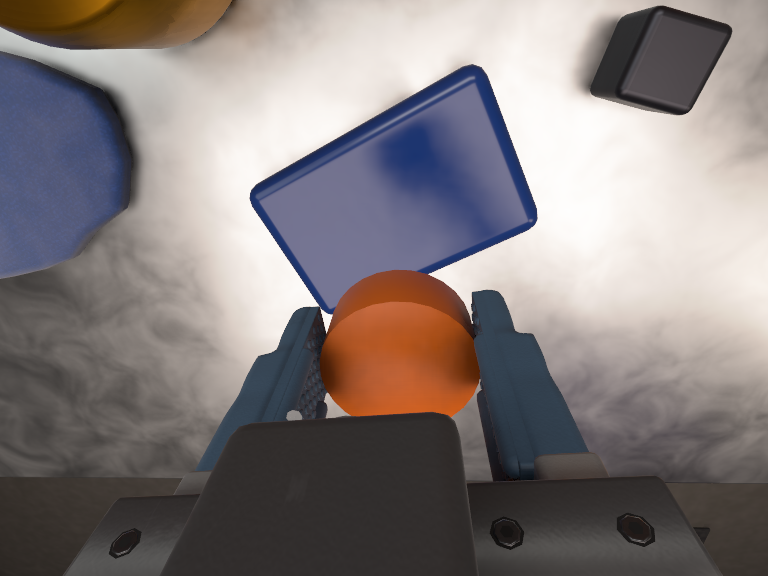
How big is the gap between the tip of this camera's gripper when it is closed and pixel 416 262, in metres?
0.181

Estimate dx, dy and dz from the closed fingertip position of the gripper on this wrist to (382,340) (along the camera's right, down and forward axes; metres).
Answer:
(-0.006, 0.001, -0.027)

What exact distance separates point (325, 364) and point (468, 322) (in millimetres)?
52

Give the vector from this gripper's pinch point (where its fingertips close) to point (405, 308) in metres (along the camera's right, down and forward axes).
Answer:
(0.001, -0.010, -0.027)

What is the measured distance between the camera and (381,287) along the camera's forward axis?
14.1 cm

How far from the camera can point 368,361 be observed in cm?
13.4

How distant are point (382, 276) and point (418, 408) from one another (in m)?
0.048

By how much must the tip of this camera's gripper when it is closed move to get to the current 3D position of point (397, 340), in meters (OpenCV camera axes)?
(-0.001, 0.001, -0.027)

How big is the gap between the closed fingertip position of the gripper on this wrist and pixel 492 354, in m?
0.050

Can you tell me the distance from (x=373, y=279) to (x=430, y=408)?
49 mm

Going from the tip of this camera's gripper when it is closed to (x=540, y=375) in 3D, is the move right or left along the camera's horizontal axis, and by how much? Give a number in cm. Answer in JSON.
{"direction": "right", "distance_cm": 3.4}

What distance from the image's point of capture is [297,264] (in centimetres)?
34.2

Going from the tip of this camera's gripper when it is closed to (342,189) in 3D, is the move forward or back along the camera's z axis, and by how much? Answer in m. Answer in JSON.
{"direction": "forward", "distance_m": 0.152}

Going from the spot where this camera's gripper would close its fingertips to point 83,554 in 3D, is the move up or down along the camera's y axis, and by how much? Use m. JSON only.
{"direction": "down", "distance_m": 0.027}

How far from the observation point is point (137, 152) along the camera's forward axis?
332 millimetres

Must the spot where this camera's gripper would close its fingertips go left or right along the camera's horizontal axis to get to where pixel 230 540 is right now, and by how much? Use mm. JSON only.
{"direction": "left", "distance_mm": 21}

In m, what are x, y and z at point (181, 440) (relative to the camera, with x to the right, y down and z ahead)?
(-0.238, 0.179, 0.484)

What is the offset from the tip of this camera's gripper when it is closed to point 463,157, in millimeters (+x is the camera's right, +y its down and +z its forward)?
(51, -109, 137)

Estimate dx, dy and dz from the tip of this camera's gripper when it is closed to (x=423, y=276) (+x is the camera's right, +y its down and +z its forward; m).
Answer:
(0.009, -0.020, -0.008)

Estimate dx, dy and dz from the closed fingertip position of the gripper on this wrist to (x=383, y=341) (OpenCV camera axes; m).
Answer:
(-0.006, 0.001, -0.027)
